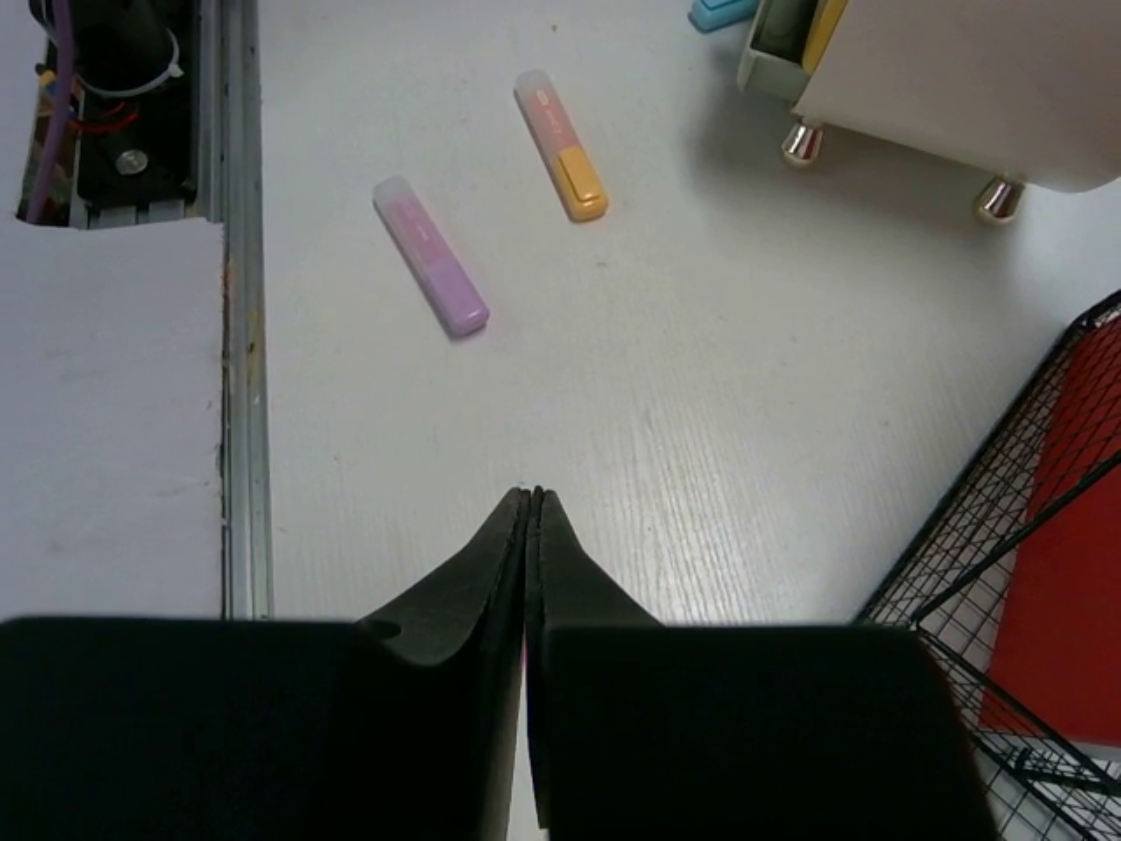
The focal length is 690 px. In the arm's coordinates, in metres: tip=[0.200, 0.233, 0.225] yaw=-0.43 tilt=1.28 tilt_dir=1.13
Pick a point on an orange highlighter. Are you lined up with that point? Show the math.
Orange highlighter: pixel (550, 127)
Spot straight below the gripper: (535, 623)
Gap right in the image ≈ 0.004 m
Gap up in the image ≈ 0.305 m
Image right, in the arm's axes = (cos(yaw), sin(yaw)) = (cos(-0.43), sin(-0.43)) = (0.909, -0.417)
Image up, in the arm's axes = (-sin(yaw), cos(yaw)) = (0.417, 0.909)
Move = gap right · image right + gap up · image up = 0.004 · (0.909, -0.417) + 0.305 · (0.417, 0.909) = (0.131, 0.276) m
Goal = tip + move = (0.200, 0.233) + (0.131, 0.276) = (0.331, 0.509) m
Length of the move = √(0.131² + 0.276²) = 0.306 m
Lined up (within 0.02 m)? 0.306 ≥ 0.02, so no
